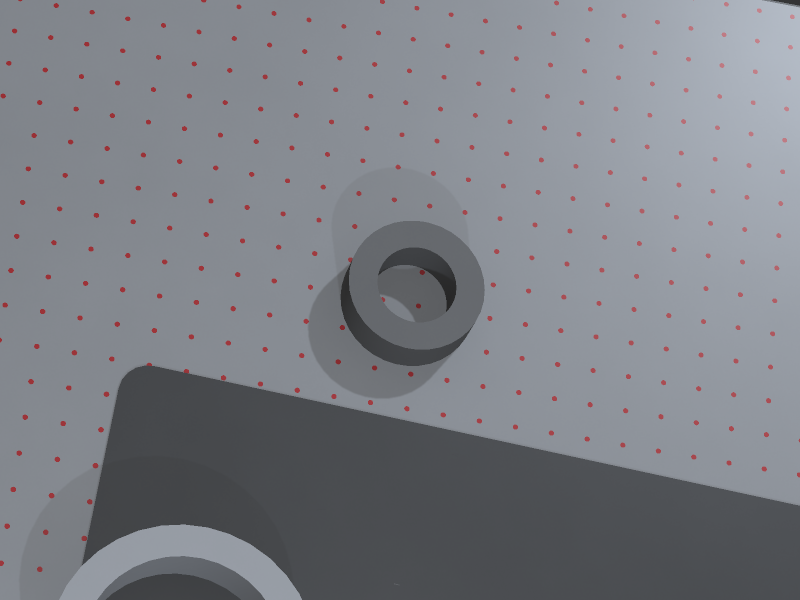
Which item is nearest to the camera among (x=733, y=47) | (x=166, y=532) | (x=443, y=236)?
(x=166, y=532)

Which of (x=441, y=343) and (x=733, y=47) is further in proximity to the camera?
(x=733, y=47)

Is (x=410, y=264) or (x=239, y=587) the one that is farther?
(x=410, y=264)

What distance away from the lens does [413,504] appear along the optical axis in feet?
3.77

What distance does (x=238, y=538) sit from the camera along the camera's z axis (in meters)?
1.11

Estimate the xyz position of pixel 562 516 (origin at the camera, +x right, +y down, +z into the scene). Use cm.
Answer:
(6.4, 8.6, 116.1)

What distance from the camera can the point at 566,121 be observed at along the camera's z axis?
1.23m

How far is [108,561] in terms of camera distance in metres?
1.09

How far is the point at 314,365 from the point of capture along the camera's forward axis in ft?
3.82

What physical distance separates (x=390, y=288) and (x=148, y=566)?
0.522ft

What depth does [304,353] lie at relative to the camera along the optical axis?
3.824ft

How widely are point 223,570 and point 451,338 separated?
0.13 m

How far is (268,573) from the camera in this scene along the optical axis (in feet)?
3.62

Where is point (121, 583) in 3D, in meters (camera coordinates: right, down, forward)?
(-0.105, 0.107, 1.108)

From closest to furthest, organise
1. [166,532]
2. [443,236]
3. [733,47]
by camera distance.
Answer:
[166,532] → [443,236] → [733,47]

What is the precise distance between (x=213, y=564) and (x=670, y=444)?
19.9 cm

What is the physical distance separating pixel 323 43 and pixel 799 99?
20.6cm

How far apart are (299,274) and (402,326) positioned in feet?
0.17

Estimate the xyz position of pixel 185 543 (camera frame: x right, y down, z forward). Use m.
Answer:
(-0.081, 0.091, 1.102)

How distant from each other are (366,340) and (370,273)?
1.05 inches

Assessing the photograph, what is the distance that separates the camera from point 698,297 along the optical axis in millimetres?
1208

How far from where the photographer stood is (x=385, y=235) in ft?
3.84
